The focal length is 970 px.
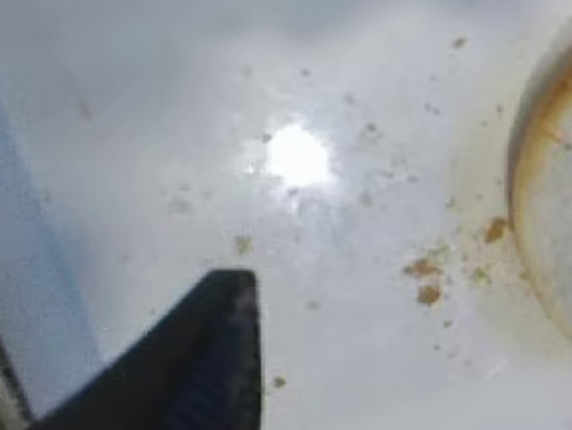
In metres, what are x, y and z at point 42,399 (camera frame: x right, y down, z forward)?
(-0.053, 0.040, 0.232)

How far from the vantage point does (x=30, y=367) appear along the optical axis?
229 mm

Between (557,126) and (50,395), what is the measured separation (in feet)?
0.41

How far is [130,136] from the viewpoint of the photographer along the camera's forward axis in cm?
20.7

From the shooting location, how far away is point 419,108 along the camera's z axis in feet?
0.67

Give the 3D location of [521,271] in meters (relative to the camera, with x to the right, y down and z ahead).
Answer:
(0.054, 0.013, 0.221)

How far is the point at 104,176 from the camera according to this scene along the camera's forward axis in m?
0.21

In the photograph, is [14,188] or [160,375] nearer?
[160,375]

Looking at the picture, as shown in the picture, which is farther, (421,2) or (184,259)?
(184,259)

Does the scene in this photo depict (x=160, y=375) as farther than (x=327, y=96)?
No

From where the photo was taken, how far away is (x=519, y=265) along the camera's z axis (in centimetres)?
22.1

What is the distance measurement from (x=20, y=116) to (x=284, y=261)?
0.204 ft

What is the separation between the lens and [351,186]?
0.695 feet

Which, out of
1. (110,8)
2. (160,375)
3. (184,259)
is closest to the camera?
(160,375)

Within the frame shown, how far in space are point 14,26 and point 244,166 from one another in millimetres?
53

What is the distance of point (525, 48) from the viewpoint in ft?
0.66

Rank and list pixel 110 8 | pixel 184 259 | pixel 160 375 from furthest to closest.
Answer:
1. pixel 184 259
2. pixel 110 8
3. pixel 160 375

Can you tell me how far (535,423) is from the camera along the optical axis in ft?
0.78

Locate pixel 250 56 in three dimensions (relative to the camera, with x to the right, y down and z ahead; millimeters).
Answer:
(-7, -32, 200)

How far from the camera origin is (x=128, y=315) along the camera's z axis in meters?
0.22

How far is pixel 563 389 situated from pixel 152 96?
0.389ft
